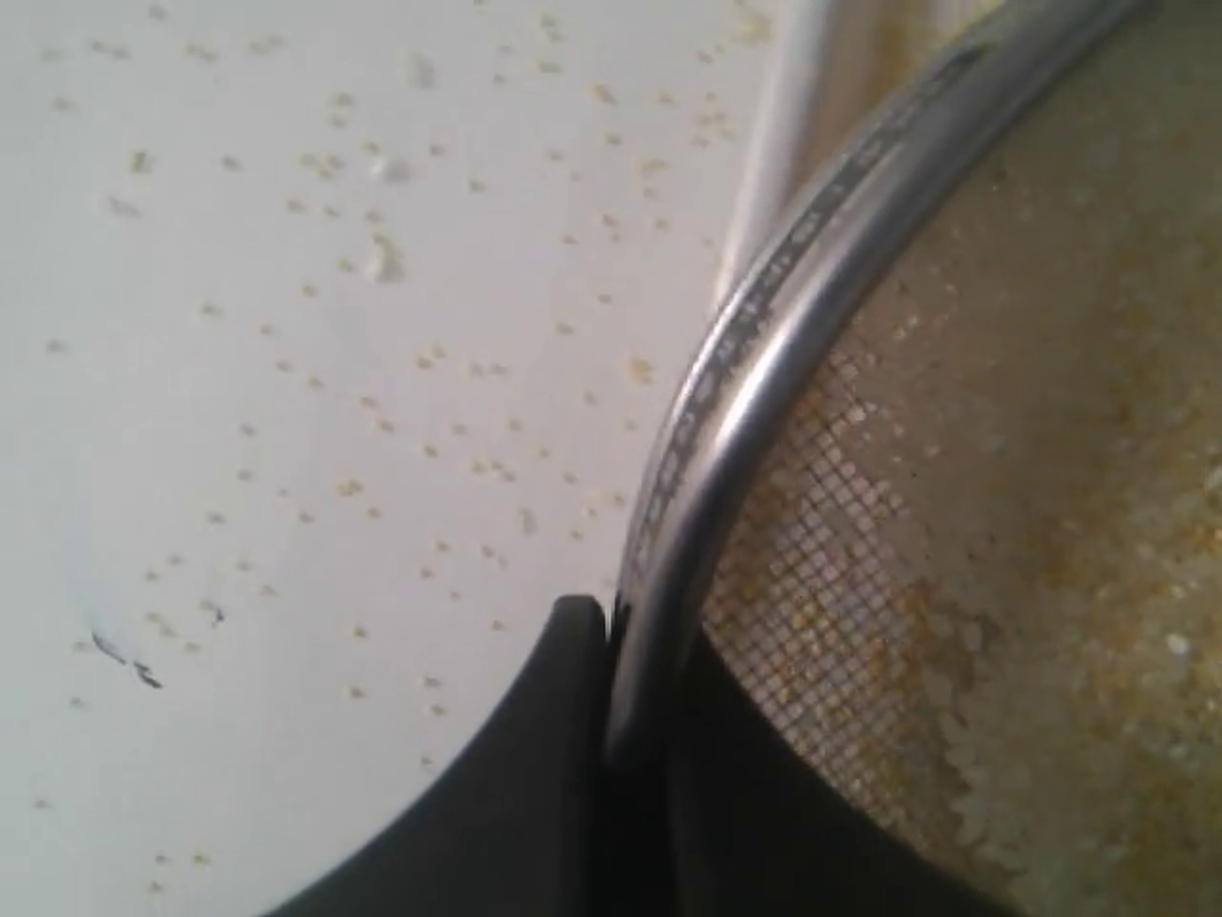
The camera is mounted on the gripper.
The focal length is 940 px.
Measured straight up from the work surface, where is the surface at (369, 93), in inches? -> approx. 0.0 inches
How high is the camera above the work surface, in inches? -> approx. 6.2 inches
